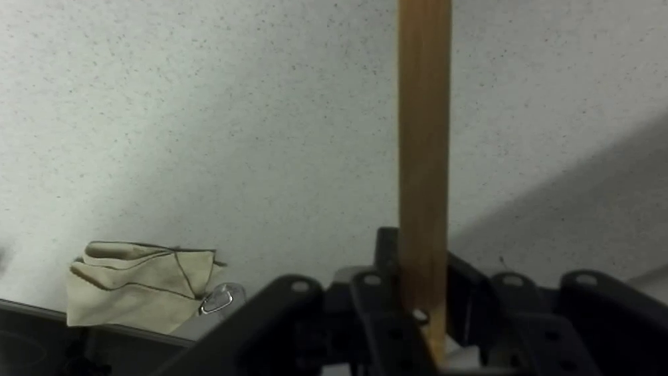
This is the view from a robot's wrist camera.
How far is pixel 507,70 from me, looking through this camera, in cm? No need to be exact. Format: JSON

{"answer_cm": 38}

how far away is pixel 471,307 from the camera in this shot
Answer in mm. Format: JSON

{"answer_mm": 123}

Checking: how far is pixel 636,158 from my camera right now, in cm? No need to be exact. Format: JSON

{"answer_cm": 47}

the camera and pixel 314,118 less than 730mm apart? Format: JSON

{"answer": true}

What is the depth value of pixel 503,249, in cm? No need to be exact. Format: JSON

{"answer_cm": 57}

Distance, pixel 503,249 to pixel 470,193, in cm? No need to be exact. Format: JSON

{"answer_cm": 11}

